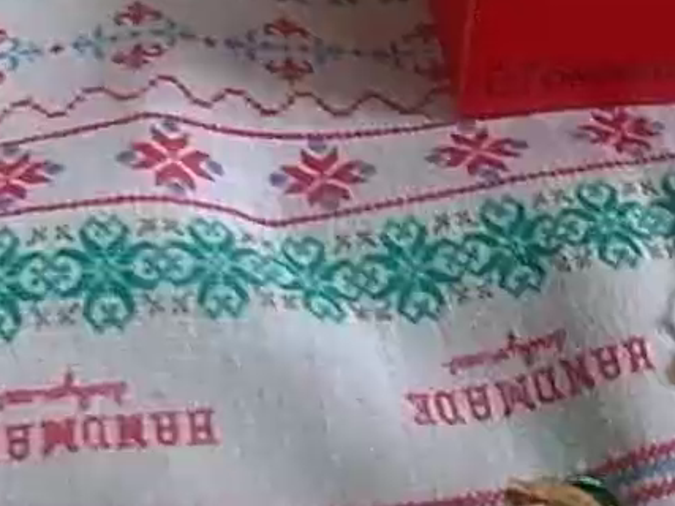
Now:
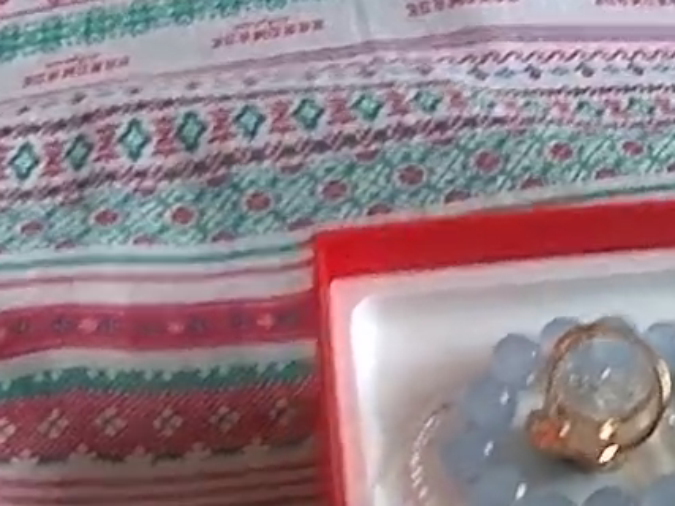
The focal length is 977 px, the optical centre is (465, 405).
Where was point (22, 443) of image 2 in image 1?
out of view
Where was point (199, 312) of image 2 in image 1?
out of view
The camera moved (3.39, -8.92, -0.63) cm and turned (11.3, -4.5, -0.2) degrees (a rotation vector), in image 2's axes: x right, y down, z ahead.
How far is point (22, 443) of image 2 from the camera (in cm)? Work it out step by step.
Same point in image 1: out of view, so can't triangulate
Estimated depth ~ 22.6 cm
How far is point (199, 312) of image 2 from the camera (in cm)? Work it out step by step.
Same point in image 1: out of view, so can't triangulate
Estimated depth ~ 25.2 cm
